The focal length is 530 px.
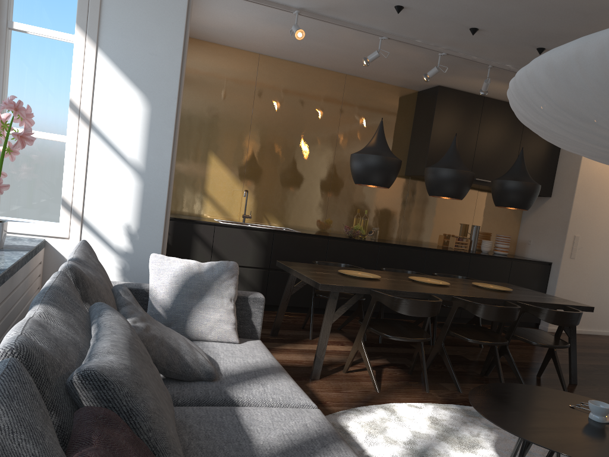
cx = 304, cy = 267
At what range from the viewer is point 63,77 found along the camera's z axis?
1880 cm

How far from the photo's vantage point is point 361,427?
295cm

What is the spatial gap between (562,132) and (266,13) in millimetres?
3755

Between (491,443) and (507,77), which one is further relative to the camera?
(507,77)

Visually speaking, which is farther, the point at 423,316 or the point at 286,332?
the point at 286,332

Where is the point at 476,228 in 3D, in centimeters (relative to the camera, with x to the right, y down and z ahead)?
(229, -52, 702)

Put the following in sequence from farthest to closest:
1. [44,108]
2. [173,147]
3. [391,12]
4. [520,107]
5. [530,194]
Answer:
1. [44,108]
2. [530,194]
3. [391,12]
4. [173,147]
5. [520,107]

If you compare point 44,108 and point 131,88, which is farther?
point 44,108

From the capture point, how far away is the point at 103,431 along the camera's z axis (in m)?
0.90

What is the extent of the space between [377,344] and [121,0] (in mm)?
3432

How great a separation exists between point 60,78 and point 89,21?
18516 millimetres

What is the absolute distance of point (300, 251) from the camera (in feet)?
18.7

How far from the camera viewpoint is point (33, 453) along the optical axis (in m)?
0.71

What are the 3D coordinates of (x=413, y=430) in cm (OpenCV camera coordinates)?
(62, 93, 300)

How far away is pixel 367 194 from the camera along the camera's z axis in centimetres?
662

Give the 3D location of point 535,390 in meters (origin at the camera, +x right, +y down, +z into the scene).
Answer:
(1.10, 0.59, 2.52)

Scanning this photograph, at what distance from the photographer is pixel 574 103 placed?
1.28m

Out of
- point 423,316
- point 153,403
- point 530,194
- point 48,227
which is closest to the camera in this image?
point 153,403

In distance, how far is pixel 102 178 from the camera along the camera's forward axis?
2.97 m

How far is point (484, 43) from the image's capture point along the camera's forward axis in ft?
15.0

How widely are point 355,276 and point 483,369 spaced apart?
4.32 feet

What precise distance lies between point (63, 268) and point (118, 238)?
4.28 ft

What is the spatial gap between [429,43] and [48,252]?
3.72 m
